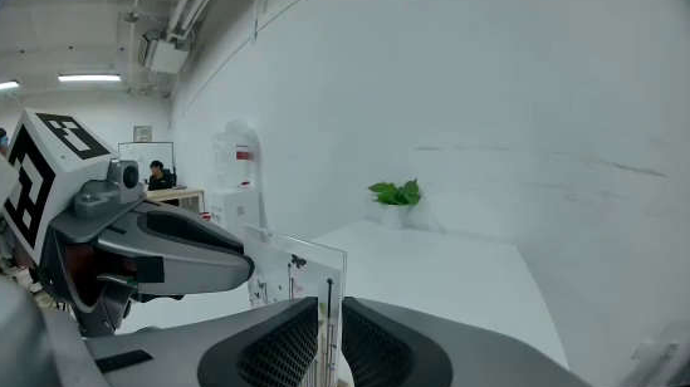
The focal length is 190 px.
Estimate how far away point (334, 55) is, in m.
0.801
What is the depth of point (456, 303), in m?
0.299
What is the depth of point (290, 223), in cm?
114.3
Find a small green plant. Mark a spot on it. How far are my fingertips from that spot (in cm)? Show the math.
Where the fingertips would meet: at (326, 290), depth ≈ 10.7 cm
Small green plant: at (390, 194), depth ≈ 65.5 cm
Ahead = object depth - fingertip depth = 65.5 - 10.7 = 54.8 cm
Right of the fingertips ≈ 19.0 cm
Down from the fingertips ≈ -7.5 cm
Total distance = √(ahead² + right² + down²) = √(54.8² + 19.0² + (-7.5)²) = 58.5 cm
